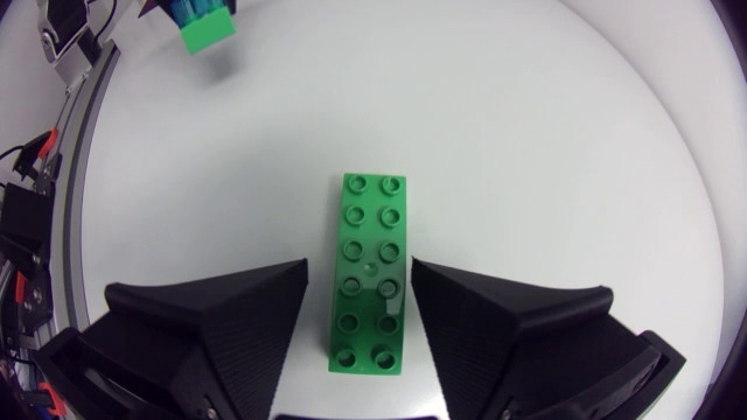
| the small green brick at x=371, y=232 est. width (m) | 0.031 |
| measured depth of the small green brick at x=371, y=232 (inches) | 4.7 |
